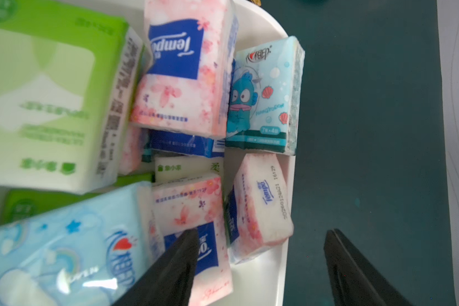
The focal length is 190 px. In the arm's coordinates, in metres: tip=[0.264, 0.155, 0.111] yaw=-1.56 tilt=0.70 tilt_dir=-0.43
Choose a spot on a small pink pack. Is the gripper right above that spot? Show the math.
Small pink pack: at (259, 204)
Where the gripper would land: (252, 231)
Gap right in the picture ≈ 0.004 m
Gap up in the picture ≈ 0.014 m
Picture right, in the arm's axes = (cos(yaw), sin(yaw)) = (cos(-1.56), sin(-1.56)) = (0.011, -1.000)
Picture up, in the arm's axes = (-sin(yaw), cos(yaw)) = (1.000, 0.011)
Move = gap right × picture right + gap up × picture up = 0.004 × (0.011, -1.000) + 0.014 × (1.000, 0.011) = (0.014, -0.004) m
New position = tip + move = (0.264, 0.155) + (0.014, -0.004) = (0.278, 0.151) m
Distance to move = √(0.014² + (-0.004)²) = 0.015 m
Lined up (within 0.02 m)? 0.015 < 0.02, so yes
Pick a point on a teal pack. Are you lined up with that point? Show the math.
Teal pack: at (263, 95)
Where the gripper would land: (252, 231)
Gap right in the picture ≈ 0.008 m
Gap up in the picture ≈ 0.084 m
Picture right, in the arm's axes = (cos(yaw), sin(yaw)) = (cos(-1.56), sin(-1.56)) = (0.011, -1.000)
Picture up, in the arm's axes = (-sin(yaw), cos(yaw)) = (1.000, 0.011)
Move = gap right × picture right + gap up × picture up = 0.008 × (0.011, -1.000) + 0.084 × (1.000, 0.011) = (0.084, -0.007) m
New position = tip + move = (0.264, 0.155) + (0.084, -0.007) = (0.348, 0.148) m
Distance to move = √(0.084² + (-0.007)²) = 0.084 m
Lined up (within 0.02 m)? 0.084 ≥ 0.02, so no
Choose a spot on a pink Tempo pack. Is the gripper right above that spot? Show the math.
Pink Tempo pack: at (184, 68)
Where the gripper would land: (252, 231)
Gap right in the picture ≈ -0.044 m
Gap up in the picture ≈ 0.083 m
Picture right, in the arm's axes = (cos(yaw), sin(yaw)) = (cos(-1.56), sin(-1.56)) = (0.011, -1.000)
Picture up, in the arm's axes = (-sin(yaw), cos(yaw)) = (1.000, 0.011)
Move = gap right × picture right + gap up × picture up = -0.044 × (0.011, -1.000) + 0.083 × (1.000, 0.011) = (0.083, 0.045) m
New position = tip + move = (0.264, 0.155) + (0.083, 0.045) = (0.347, 0.200) m
Distance to move = √(0.083² + 0.045²) = 0.094 m
Lined up (within 0.02 m)? 0.094 ≥ 0.02, so no
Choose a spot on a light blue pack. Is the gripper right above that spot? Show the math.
Light blue pack: at (58, 248)
Where the gripper would land: (252, 231)
Gap right in the picture ≈ -0.088 m
Gap up in the picture ≈ 0.005 m (as if seen from straight overhead; perspective puts the point's pixel below the landing spot)
Picture right, in the arm's axes = (cos(yaw), sin(yaw)) = (cos(-1.56), sin(-1.56)) = (0.011, -1.000)
Picture up, in the arm's axes = (-sin(yaw), cos(yaw)) = (1.000, 0.011)
Move = gap right × picture right + gap up × picture up = -0.088 × (0.011, -1.000) + 0.005 × (1.000, 0.011) = (0.004, 0.088) m
New position = tip + move = (0.264, 0.155) + (0.004, 0.088) = (0.268, 0.243) m
Distance to move = √(0.004² + 0.088²) = 0.088 m
Lined up (within 0.02 m)? 0.088 ≥ 0.02, so no
